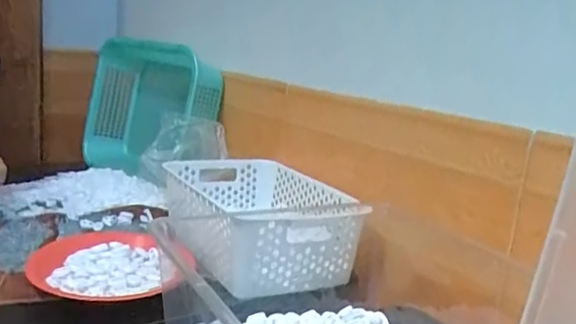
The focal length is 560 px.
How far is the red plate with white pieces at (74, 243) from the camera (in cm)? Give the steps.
Endpoints: (32, 285), (161, 286)
True size ≈ 16.2 cm
Apparent size = √((161 − 32)² + (286 − 285)²) = 129 px
Distance from the camera = focal length × true size ÷ apparent size = 560 × 16.2 ÷ 129 = 70.3 cm
